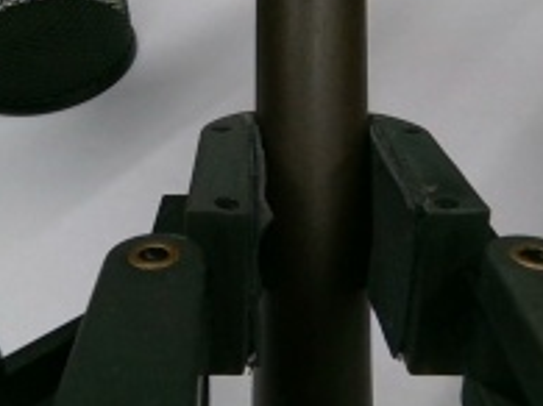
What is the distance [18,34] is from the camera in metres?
0.22

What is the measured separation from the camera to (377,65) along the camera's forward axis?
0.884ft

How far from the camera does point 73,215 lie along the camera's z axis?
0.22m

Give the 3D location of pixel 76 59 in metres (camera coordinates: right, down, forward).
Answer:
(-0.079, -0.058, 0.242)

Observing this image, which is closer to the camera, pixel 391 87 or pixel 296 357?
pixel 296 357

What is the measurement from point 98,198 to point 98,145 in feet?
0.09

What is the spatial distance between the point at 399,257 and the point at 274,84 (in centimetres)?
3.1

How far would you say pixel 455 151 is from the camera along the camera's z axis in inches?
9.22

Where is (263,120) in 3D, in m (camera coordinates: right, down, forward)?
(-0.001, -0.013, 0.092)

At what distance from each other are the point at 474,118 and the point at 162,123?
128mm

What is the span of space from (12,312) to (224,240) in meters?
0.14

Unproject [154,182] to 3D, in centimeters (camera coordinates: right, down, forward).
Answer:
(-4.4, -0.8, 22.6)

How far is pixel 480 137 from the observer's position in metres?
0.24

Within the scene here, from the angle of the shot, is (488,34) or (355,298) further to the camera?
(488,34)

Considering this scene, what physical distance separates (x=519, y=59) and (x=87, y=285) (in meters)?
0.21

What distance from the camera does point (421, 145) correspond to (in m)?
0.09

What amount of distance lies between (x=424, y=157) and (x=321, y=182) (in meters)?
0.01

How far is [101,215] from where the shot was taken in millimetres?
216

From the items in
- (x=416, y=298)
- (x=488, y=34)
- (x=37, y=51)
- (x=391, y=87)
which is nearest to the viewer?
(x=416, y=298)

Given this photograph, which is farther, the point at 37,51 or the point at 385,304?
the point at 37,51

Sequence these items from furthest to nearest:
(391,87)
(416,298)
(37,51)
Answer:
(391,87), (37,51), (416,298)

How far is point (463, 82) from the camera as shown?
0.26 m

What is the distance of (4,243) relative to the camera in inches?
8.24
